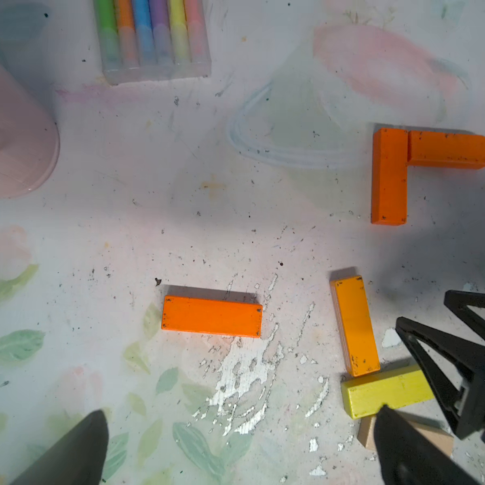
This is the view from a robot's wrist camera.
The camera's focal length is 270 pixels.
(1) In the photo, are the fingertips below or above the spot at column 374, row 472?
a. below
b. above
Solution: b
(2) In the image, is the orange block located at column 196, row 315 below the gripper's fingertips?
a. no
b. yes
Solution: a
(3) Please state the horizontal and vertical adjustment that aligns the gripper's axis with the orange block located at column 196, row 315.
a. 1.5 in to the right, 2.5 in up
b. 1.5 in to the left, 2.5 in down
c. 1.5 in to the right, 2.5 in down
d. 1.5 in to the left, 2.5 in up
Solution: b
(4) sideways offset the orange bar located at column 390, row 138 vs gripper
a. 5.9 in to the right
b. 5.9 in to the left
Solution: a
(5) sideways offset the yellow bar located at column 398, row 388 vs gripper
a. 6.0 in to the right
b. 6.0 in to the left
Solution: a
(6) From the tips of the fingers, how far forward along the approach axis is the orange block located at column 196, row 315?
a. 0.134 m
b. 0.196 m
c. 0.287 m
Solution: a
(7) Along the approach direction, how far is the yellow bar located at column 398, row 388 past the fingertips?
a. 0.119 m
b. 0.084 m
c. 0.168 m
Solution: a
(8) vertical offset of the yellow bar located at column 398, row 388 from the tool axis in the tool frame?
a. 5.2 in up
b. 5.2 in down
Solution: b
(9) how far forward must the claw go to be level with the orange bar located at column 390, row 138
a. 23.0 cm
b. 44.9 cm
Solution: a
